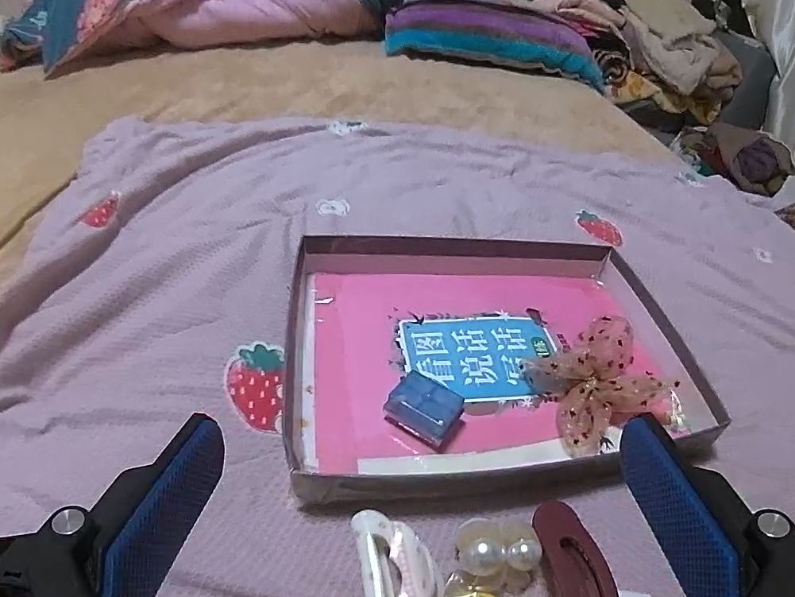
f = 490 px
In the photo, the shallow dark box at (460, 246) appears, relative to the dotted gauze bow, more to the left.
In image terms, the vertical direction the dotted gauze bow must move to reach the maroon hair clip is down.
The way the small blue case at (422, 410) must go, vertically in the frame, to land at the shallow dark box at (460, 246) is up.
The side of the image the dotted gauze bow must move toward to reach the small blue case at (422, 410) is the left.
Judged by distance to the camera, the maroon hair clip versus the shallow dark box at (460, 246) is closer.
The horizontal direction the shallow dark box at (460, 246) must move in the image to reach the maroon hair clip is right.
toward the dotted gauze bow, the camera-relative depth direction for the maroon hair clip: farther
toward the small blue case at (422, 410), the camera-relative depth direction for the shallow dark box at (460, 246): closer
